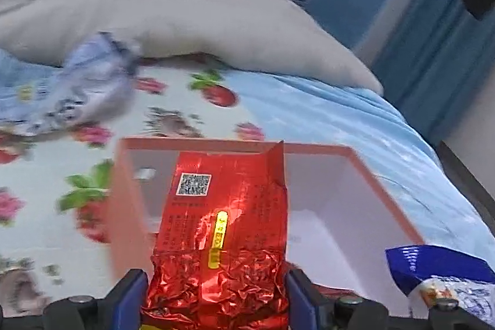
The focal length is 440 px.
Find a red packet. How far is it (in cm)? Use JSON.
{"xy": [216, 302], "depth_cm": 14.3}
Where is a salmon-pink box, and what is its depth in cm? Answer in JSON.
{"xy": [345, 220], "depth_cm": 56.6}
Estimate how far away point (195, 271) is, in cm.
15.2
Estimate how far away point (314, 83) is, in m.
0.921
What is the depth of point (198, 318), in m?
0.141
